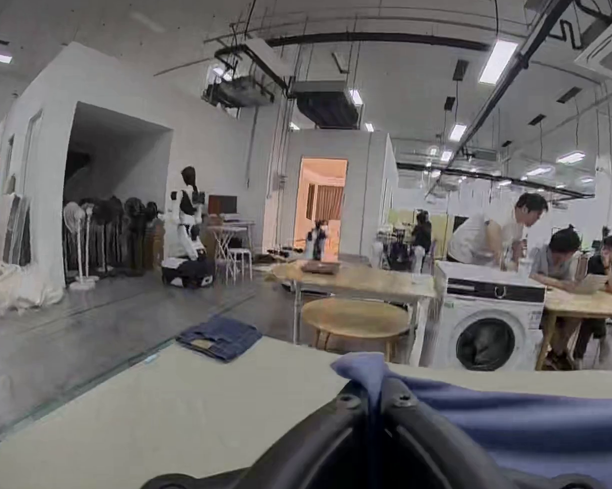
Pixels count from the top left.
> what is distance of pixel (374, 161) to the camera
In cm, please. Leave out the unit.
617.9
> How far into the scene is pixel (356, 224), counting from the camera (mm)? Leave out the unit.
6422
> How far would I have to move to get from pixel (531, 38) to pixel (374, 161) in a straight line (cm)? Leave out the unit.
423.1
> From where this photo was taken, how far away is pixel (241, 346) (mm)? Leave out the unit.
1007
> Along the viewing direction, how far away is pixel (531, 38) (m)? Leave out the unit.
2.229
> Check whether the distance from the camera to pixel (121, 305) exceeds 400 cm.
no
